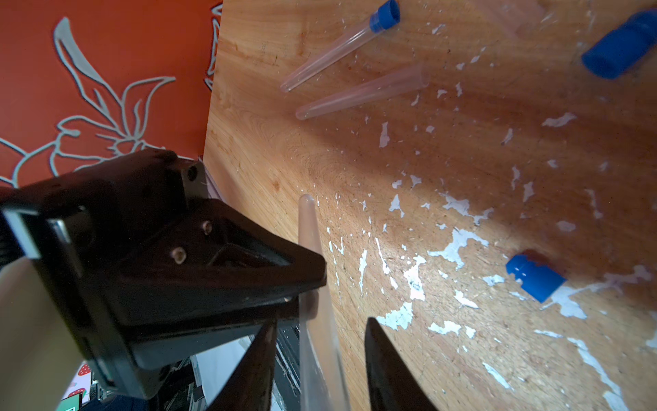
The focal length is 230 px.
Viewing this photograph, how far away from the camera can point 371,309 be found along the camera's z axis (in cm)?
20.4

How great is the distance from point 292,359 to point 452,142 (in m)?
0.300

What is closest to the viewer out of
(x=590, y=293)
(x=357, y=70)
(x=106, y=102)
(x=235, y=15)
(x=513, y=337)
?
(x=590, y=293)

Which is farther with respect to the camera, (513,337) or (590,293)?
(513,337)

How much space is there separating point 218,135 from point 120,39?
0.232 meters

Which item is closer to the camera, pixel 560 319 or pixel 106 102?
pixel 560 319

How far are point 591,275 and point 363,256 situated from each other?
136mm

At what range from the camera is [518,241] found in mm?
129

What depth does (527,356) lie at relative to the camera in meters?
0.127

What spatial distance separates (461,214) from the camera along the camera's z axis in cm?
15.0

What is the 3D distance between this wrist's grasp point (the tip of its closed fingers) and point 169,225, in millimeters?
89

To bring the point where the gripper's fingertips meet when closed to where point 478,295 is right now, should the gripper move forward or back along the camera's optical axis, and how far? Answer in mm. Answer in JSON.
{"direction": "forward", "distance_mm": 48}

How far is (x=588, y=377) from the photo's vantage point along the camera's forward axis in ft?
0.364

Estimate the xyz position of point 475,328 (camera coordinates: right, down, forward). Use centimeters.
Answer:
(9.7, 7.5, 14.5)

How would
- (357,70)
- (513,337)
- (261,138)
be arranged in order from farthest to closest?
1. (261,138)
2. (357,70)
3. (513,337)

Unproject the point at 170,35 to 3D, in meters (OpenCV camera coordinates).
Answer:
(-0.311, -0.318, 0.475)

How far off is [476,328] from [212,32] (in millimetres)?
658

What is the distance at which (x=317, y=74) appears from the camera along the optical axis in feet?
0.836

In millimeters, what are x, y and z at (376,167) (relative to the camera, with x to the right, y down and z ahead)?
(48, -26, 198)

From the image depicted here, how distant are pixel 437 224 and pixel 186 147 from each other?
2.038 feet

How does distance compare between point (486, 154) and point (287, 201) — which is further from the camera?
point (287, 201)

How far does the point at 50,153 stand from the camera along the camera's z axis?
1.487 ft

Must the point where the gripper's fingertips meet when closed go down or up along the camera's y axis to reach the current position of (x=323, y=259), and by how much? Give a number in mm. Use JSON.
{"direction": "up", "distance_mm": 23}

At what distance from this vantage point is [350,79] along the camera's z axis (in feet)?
0.716

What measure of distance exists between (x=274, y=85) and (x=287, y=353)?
0.342 meters

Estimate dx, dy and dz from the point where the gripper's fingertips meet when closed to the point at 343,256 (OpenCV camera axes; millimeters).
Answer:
(21, 2, 134)

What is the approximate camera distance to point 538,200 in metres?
0.123
